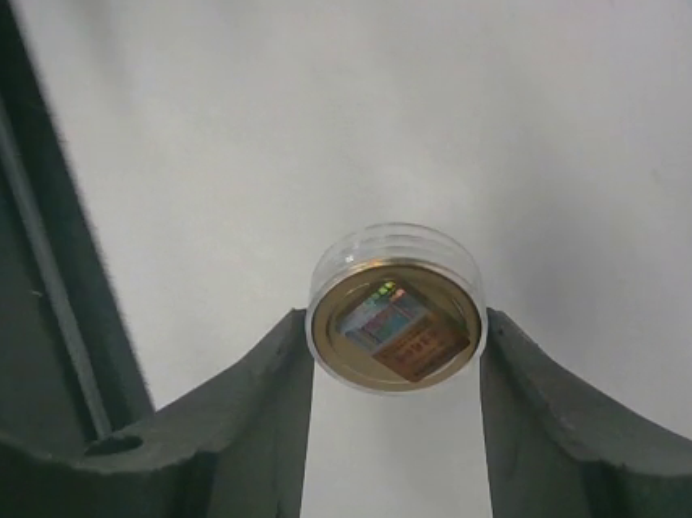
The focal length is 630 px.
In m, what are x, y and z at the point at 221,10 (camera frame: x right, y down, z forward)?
(-0.059, -0.118, 0.305)

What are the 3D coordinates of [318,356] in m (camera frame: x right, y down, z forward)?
(-0.006, 0.021, 0.139)

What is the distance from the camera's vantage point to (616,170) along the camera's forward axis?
0.271 m

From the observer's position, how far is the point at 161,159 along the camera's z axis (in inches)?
12.28

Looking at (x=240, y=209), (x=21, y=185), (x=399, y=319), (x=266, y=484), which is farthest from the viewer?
(x=21, y=185)

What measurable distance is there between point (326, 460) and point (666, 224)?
18.9 centimetres

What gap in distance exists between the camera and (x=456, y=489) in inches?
11.30

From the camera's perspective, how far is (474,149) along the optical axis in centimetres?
28.3

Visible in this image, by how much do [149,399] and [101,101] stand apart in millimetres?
147

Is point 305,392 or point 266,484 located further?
point 305,392

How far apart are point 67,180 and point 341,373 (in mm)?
234

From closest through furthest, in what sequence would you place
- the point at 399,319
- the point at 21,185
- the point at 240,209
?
the point at 399,319 → the point at 240,209 → the point at 21,185

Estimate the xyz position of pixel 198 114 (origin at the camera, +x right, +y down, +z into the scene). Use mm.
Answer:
(-70, -69, 308)

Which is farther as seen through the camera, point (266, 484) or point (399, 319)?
point (399, 319)

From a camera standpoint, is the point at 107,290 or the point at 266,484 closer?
the point at 266,484

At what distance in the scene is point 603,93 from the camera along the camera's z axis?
27.1 centimetres

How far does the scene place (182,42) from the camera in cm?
30.9

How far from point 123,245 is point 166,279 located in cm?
2.7

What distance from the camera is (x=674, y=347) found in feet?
0.877

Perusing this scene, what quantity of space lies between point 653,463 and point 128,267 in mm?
289

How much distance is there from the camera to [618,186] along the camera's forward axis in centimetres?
27.1

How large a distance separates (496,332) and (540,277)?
16.1 centimetres

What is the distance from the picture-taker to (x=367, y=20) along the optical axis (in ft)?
0.956
